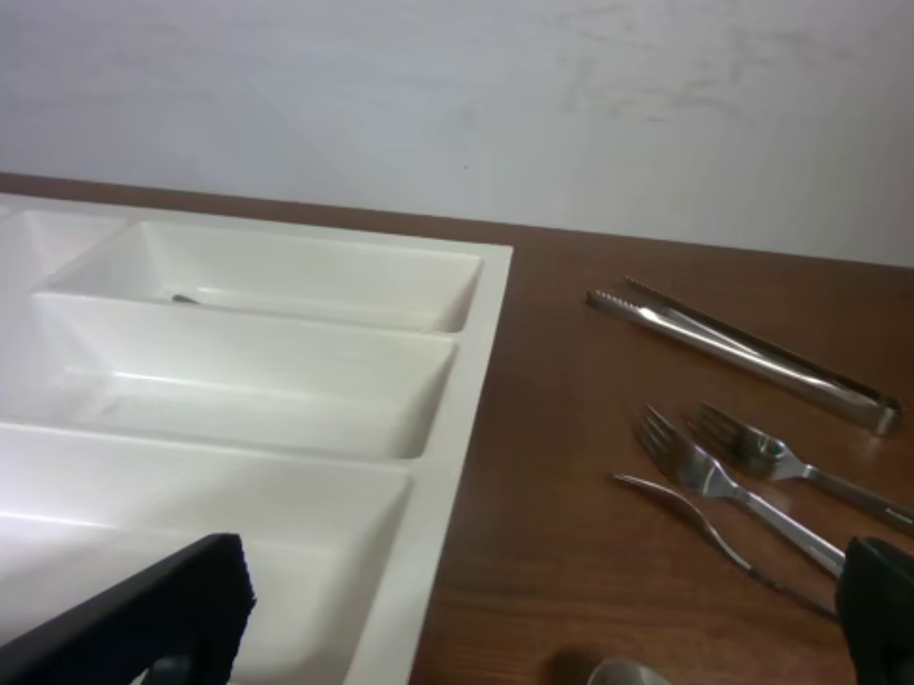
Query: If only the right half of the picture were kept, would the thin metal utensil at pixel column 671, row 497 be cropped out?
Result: No.
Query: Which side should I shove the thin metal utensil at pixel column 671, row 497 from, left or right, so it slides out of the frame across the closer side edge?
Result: Left.
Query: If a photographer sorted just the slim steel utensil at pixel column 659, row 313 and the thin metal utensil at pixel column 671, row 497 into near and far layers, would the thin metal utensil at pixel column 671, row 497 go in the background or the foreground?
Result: The foreground.
